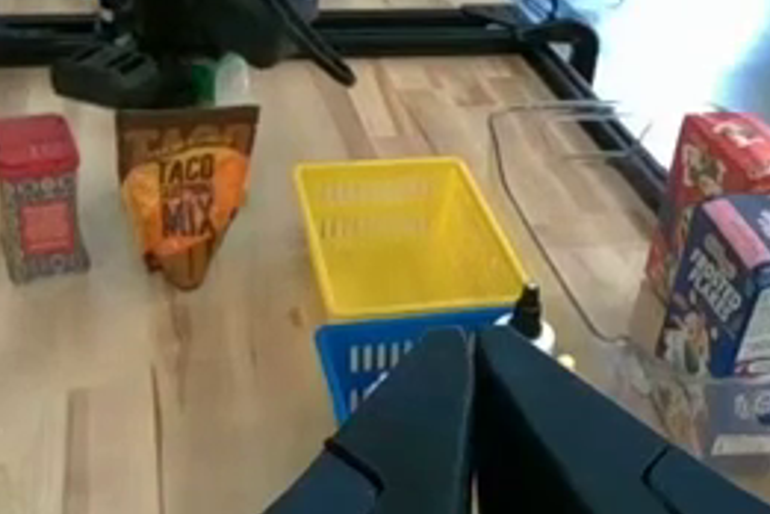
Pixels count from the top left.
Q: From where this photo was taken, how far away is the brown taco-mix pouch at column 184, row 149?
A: Somewhere near 545 millimeters.
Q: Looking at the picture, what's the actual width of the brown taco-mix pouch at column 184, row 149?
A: About 68 millimeters across.
